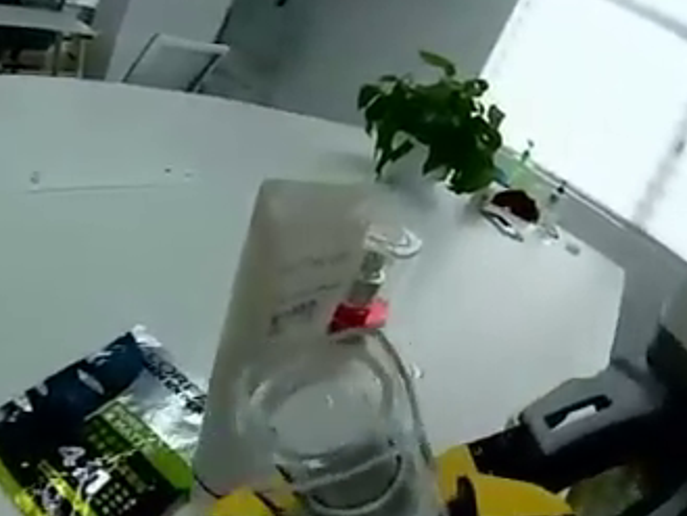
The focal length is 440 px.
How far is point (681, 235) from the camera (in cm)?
200.4
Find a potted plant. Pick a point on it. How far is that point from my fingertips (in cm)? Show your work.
Where the fingertips would meet: pixel (377, 446), depth ≈ 12.4 cm
Potted plant: pixel (439, 120), depth ≈ 92.5 cm
Ahead = object depth − fingertip depth = 92.5 − 12.4 = 80.1 cm
Right of the fingertips ≈ 12.0 cm
Down from the fingertips ≈ -39.3 cm
Total distance = √(ahead² + right² + down²) = √(80.1² + 12.0² + (-39.3)²) = 90.0 cm
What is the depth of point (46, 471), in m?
0.164
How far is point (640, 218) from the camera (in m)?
2.109
